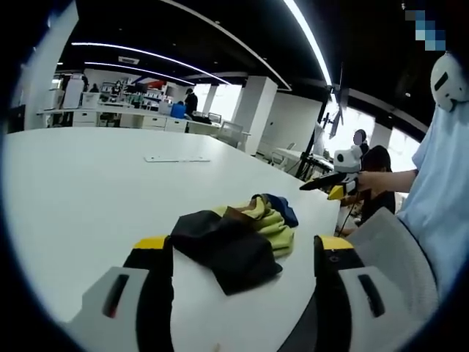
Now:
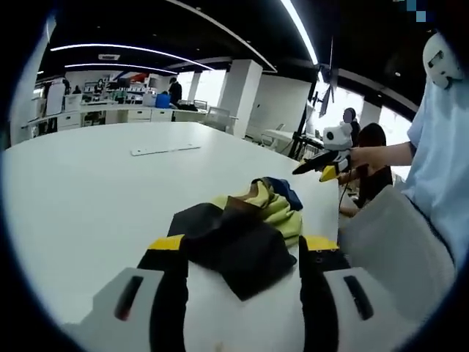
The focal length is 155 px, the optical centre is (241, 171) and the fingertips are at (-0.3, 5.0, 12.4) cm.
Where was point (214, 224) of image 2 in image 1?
[212, 227]
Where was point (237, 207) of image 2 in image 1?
[234, 217]
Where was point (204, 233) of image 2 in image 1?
[203, 234]
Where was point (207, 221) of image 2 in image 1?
[206, 224]
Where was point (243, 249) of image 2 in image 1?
[235, 253]
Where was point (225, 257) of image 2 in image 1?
[219, 258]
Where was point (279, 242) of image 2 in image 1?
[268, 252]
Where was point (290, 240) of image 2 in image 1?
[279, 252]
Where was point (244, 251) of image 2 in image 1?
[235, 254]
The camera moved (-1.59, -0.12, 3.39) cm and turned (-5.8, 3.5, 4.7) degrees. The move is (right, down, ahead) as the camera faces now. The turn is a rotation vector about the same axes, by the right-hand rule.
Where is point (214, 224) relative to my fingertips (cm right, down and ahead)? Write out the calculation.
Same point in image 1: (212, 227)
Lens distortion: too large to triangulate
Depth by eye ≈ 18.6 cm
Right of the camera ≈ -3.4 cm
Down from the camera ≈ 6.8 cm
Offset = (right, down, depth) − fingertips = (-3.4, 6.8, 18.6) − (-0.3, 5.0, 12.4) = (-3.1, 1.8, 6.2) cm
Between the fingers? no
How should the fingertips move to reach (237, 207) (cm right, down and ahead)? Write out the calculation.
Same point in image 1: (234, 217)
Lens distortion: small
Without the rotation = (234, 217) rotated by (5.8, -3.5, -4.7) degrees = (228, 201)
Parallax in x = 228 − 237 = -9 px, too small to triangulate
Depth by eye ≈ 21.1 cm
Right of the camera ≈ -0.6 cm
Down from the camera ≈ 5.1 cm
Offset = (right, down, depth) − fingertips = (-0.6, 5.1, 21.1) − (-0.3, 5.0, 12.4) = (-0.3, 0.1, 8.7) cm
Between the fingers? no
